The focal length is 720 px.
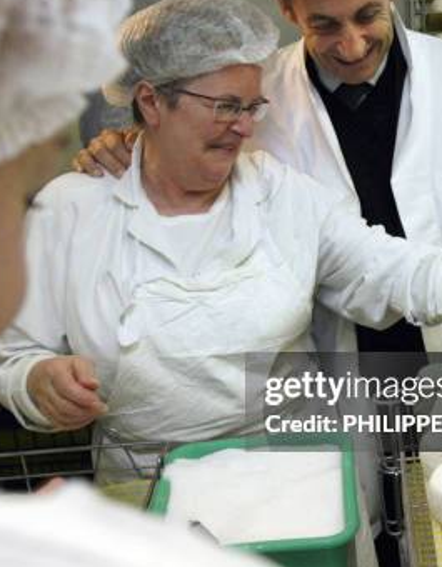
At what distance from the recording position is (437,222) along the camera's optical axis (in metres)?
1.69

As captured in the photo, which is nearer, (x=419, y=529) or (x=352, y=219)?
(x=419, y=529)

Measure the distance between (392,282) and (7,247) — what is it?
43.8 inches

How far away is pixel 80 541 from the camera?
28 centimetres

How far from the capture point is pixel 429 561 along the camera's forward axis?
3.00 ft

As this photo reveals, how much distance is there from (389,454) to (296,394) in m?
0.25

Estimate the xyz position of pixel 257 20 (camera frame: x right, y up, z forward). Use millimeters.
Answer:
(68, 485, 1306)

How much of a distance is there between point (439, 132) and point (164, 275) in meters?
0.82

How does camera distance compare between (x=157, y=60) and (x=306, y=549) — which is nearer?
(x=306, y=549)

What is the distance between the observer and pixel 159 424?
130cm

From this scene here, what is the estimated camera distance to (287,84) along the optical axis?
177 cm

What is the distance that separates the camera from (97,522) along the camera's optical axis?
292 mm

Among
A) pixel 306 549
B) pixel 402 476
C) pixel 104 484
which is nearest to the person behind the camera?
pixel 306 549

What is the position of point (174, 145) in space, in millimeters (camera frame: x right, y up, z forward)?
(-85, 254, 1326)

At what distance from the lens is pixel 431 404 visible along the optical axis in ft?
3.71

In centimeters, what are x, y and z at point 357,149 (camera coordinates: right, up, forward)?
(33, 32, 172)

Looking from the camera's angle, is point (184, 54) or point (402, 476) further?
point (184, 54)

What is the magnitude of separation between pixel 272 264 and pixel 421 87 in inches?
26.3

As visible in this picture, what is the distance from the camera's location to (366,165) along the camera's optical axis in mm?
1708

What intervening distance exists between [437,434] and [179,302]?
485 millimetres

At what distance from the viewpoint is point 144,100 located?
1.35 metres

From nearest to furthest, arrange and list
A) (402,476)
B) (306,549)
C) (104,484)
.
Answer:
(306,549), (402,476), (104,484)

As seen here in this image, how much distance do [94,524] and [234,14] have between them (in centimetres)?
116
